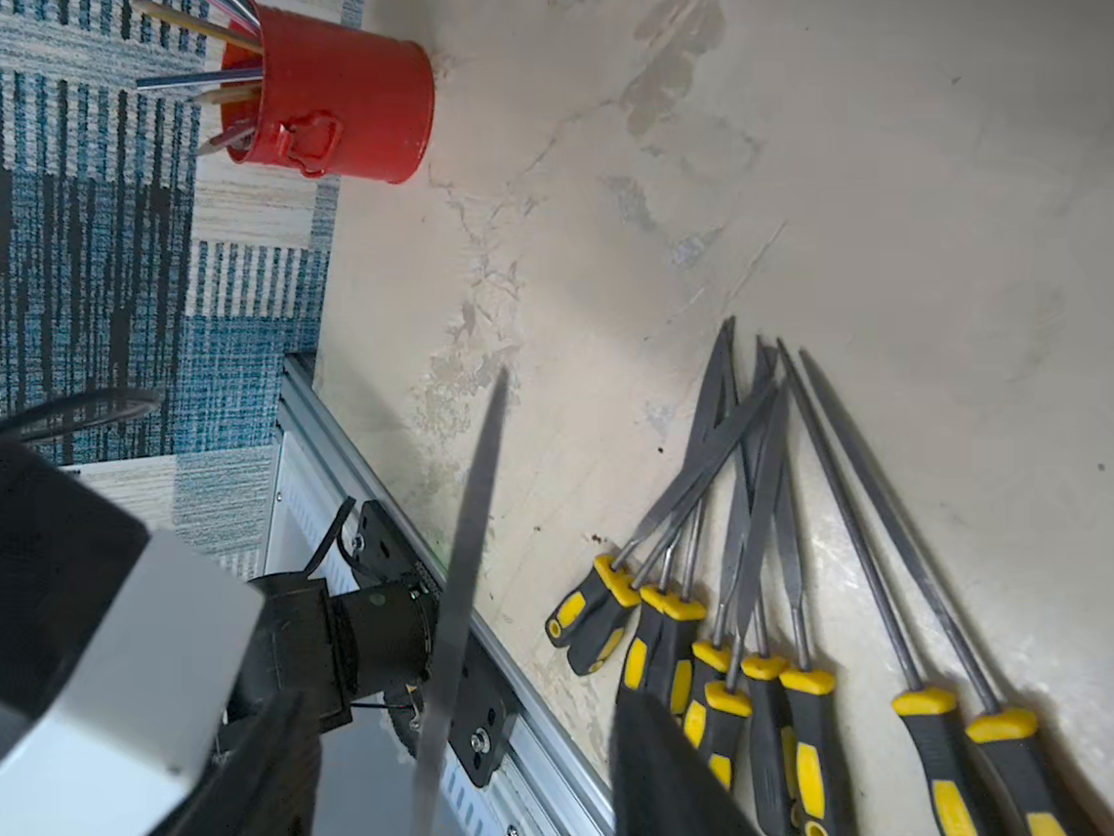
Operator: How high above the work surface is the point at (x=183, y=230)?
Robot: It's 11.2 centimeters up.
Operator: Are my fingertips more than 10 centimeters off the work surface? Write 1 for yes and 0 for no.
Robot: 1.
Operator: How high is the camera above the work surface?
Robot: The camera is at 24.5 centimeters.
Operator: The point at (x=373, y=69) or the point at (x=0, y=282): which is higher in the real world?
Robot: The point at (x=0, y=282) is higher.
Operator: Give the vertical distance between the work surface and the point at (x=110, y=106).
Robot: It's 17.1 centimeters up.
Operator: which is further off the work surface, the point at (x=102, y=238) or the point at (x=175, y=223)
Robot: The point at (x=102, y=238) is higher.
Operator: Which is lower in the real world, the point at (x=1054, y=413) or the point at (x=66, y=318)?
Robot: It's the point at (x=1054, y=413).
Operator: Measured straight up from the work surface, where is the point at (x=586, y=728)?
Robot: Its height is 0.0 centimeters.
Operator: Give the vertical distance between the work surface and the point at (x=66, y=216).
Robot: Its height is 20.2 centimeters.
